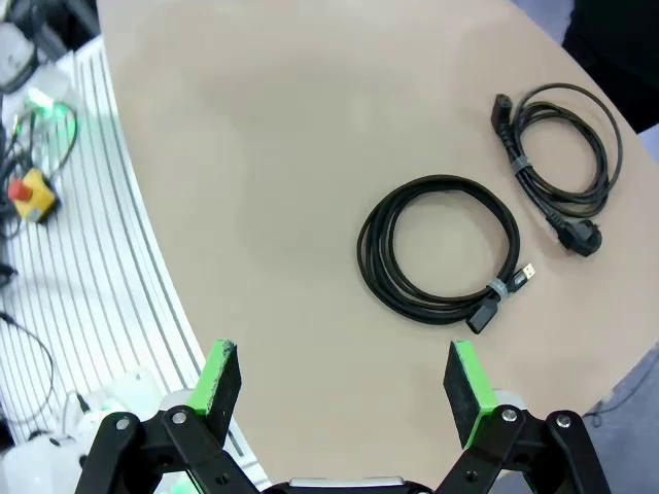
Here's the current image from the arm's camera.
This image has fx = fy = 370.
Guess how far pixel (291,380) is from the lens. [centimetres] 33.4 cm
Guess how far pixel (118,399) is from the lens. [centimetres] 46.9 cm
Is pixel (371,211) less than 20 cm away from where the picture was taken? nope
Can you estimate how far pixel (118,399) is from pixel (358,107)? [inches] 20.7 in
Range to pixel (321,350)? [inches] 13.3 in
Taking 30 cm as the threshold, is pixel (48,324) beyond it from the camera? yep
